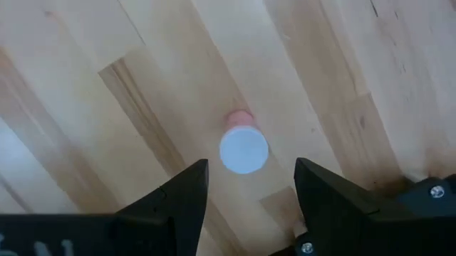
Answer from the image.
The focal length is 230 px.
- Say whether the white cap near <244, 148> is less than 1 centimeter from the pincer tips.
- no
